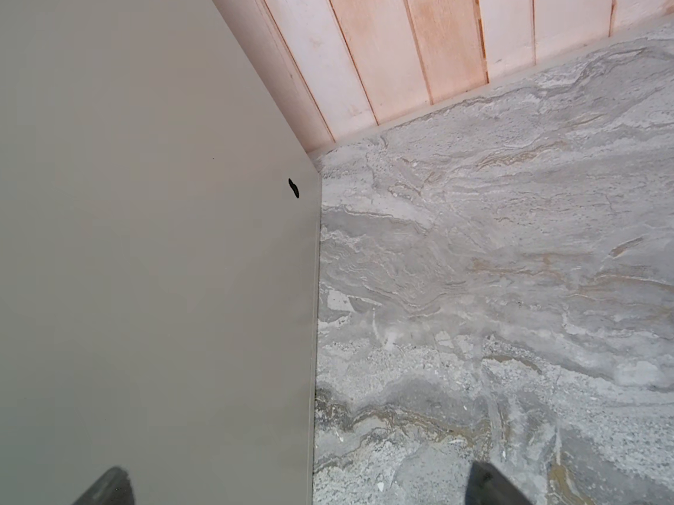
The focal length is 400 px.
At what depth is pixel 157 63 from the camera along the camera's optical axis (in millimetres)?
254

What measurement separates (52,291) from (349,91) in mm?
443

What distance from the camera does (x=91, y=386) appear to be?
16.2 centimetres

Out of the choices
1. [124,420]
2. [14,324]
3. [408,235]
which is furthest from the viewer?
[408,235]

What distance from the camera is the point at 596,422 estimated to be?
282 millimetres

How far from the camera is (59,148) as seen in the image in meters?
0.172

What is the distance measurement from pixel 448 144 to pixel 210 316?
0.328m

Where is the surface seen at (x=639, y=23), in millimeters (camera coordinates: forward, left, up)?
(453, -305, 219)

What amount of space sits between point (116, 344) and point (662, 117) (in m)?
0.455

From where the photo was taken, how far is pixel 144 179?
8.68 inches

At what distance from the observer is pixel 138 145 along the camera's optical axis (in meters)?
0.221

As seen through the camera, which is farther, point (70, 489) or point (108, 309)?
point (108, 309)

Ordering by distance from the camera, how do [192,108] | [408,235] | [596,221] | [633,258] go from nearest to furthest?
[192,108]
[633,258]
[596,221]
[408,235]

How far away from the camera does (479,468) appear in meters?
0.093

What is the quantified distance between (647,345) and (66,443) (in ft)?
1.152

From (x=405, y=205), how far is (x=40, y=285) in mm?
352

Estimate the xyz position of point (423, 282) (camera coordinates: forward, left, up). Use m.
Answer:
(0.383, -0.078, -0.027)

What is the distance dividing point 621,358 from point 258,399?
0.254 meters

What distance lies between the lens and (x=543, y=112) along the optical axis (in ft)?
1.409

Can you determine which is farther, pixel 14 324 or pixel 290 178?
pixel 290 178

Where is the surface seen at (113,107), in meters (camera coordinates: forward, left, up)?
(0.209, 0.126, 0.076)

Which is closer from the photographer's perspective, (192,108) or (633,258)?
(192,108)

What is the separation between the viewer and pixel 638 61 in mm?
414
